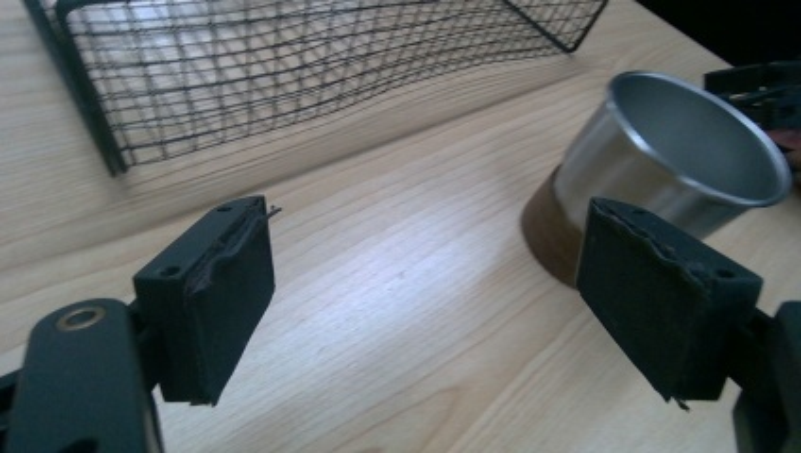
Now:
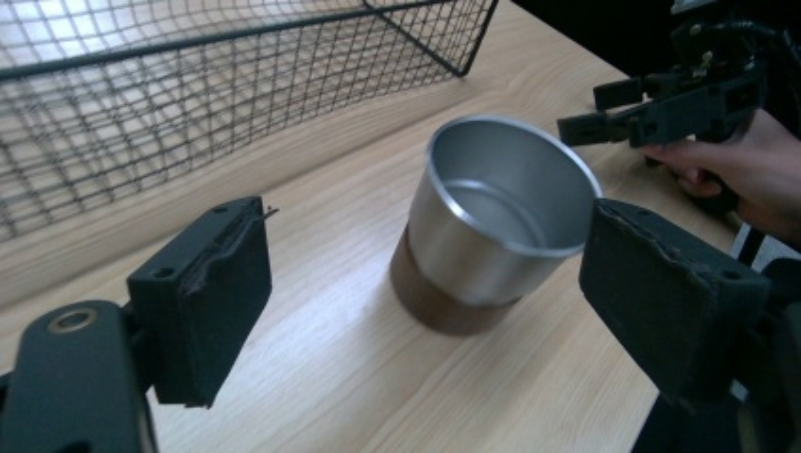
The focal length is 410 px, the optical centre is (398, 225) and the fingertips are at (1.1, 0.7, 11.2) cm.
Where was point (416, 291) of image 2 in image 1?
[558, 242]
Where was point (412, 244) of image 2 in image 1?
[560, 193]
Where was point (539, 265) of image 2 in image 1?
[713, 210]
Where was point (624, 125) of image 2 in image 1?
[754, 107]
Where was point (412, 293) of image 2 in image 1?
[553, 244]
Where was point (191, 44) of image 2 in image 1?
out of view
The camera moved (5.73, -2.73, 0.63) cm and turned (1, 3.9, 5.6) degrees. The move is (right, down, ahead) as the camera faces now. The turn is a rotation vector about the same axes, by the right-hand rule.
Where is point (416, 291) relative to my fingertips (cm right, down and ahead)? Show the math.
In image 1: (558, 242)
Lens distortion: small
Without the rotation = (558, 242) rotated by (-1, -3.9, -5.6) degrees = (528, 235)
Disparity in x = 528 - 416 = 112 px
Pixels from centre = 528 - 398 = 130 px
Depth = (focal length · move right - pixels from centre · move ahead) / disparity = (410 · 5.73 - 130 · 0.63) / 112 = (2349.3 - 81.9) / 112 = 2267.4 / 112 = 20.2 cm
Right of the camera = (x - centre x) · depth / focal length = (416 - 398) · 20.2 / 410 = 0.9 cm
Down from the camera = (y - centre y) · depth / focal length = (291 - 225) · 20.2 / 410 = 3.3 cm
From the fingertips = (right, down, depth) - fingertips = (0.9, 3.3, 20.2) - (1.1, 0.7, 11.2) = (-0.2, 2.6, 9.0) cm
Would the fingertips close on that exact spot? no
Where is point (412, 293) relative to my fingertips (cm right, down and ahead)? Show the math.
In image 1: (553, 244)
Lens distortion: small
Without the rotation = (553, 244) rotated by (-1, -3.9, -5.6) degrees = (523, 237)
Disparity in x = 523 - 412 = 111 px
Pixels from centre = 523 - 398 = 125 px
Depth = (focal length · move right - pixels from centre · move ahead) / disparity = (410 · 5.73 - 125 · 0.63) / 111 = (2349.3 - 78.75) / 111 = 2270.55 / 111 = 20.5 cm
Right of the camera = (x - centre x) · depth / focal length = (412 - 398) · 20.5 / 410 = 0.7 cm
Down from the camera = (y - centre y) · depth / focal length = (293 - 225) · 20.5 / 410 = 3.4 cm
From the fingertips = (right, down, depth) - fingertips = (0.7, 3.4, 20.5) - (1.1, 0.7, 11.2) = (-0.4, 2.7, 9.3) cm
Would the fingertips close on that exact spot? no
